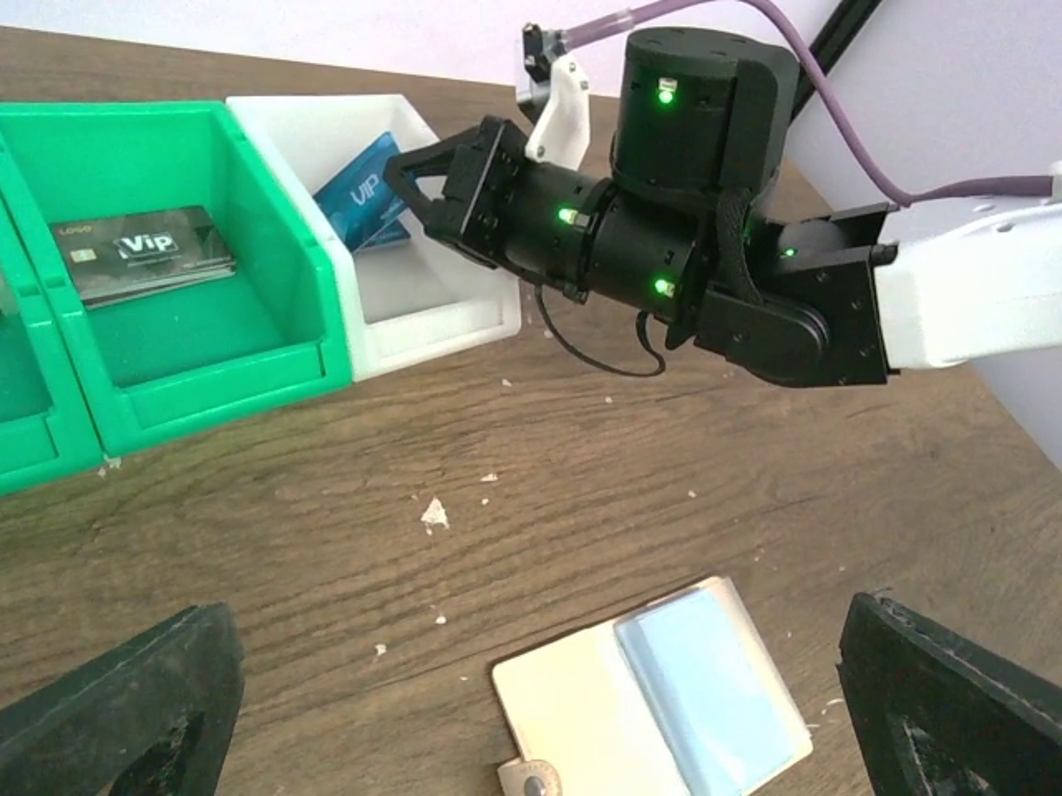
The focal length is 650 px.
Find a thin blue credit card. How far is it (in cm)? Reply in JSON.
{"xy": [360, 193], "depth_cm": 40.3}
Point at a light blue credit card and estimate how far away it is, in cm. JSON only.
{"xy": [712, 684], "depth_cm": 34.8}
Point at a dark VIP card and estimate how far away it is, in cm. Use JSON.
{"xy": [146, 257], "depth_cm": 37.6}
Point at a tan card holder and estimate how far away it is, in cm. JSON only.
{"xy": [598, 712], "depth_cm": 32.3}
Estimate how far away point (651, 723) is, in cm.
32.8
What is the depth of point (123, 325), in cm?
35.4
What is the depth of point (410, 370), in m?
0.412
